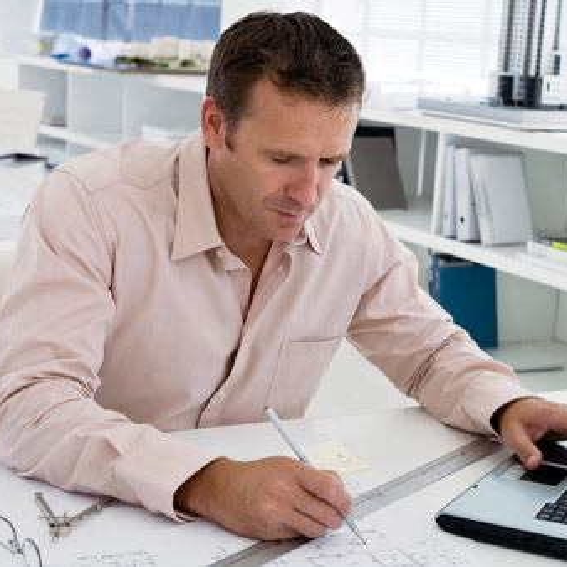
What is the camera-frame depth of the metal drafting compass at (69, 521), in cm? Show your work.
Edge pixels: (33, 495), (112, 502)
Physical size across the view ≈ 8.2 cm
Size in the image = √((112 - 33)² + (502 - 495)²) = 79 px
Focal length ≈ 1080 px
Distance from the camera = focal length · physical size / size in the image = 1080 · 8.2 / 79 = 112.1 cm
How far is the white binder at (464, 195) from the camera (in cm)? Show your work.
Edge pixels: (464, 147), (467, 242)
Physical size across the view ≈ 24.5 cm
Size in the image = √((467 - 464)² + (242 - 147)²) = 95 px
Distance from the camera = focal length · physical size / size in the image = 1080 · 24.5 / 95 = 278.5 cm
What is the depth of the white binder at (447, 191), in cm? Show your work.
Edge pixels: (448, 145), (447, 237)
Physical size across the view ≈ 24.3 cm
Size in the image = √((448 - 447)² + (237 - 145)²) = 92 px
Distance from the camera = focal length · physical size / size in the image = 1080 · 24.3 / 92 = 285.3 cm
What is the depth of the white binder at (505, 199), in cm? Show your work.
Edge pixels: (494, 153), (508, 245)
Physical size across the view ≈ 23.8 cm
Size in the image = √((508 - 494)² + (245 - 153)²) = 93 px
Distance from the camera = focal length · physical size / size in the image = 1080 · 23.8 / 93 = 276.4 cm
